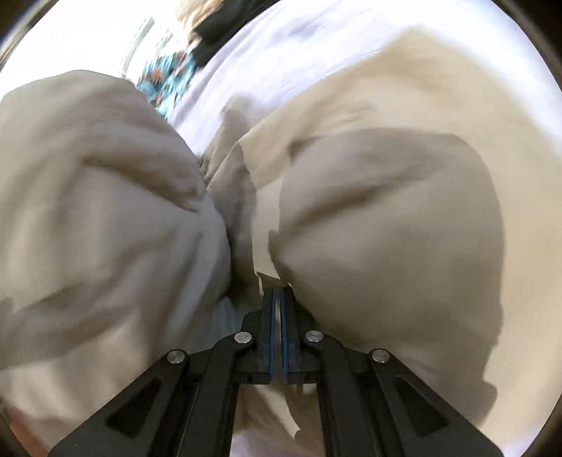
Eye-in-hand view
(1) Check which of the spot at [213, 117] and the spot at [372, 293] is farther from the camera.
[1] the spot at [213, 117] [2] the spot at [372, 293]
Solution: [1] the spot at [213, 117]
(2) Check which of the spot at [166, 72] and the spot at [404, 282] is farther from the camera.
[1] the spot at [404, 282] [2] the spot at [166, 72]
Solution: [2] the spot at [166, 72]
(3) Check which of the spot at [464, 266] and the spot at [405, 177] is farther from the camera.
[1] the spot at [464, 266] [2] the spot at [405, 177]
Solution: [2] the spot at [405, 177]
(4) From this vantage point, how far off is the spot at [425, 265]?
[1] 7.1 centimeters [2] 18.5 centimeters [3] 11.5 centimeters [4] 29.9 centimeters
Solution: [1] 7.1 centimeters
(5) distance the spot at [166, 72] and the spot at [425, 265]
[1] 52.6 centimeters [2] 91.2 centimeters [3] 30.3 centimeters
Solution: [2] 91.2 centimeters
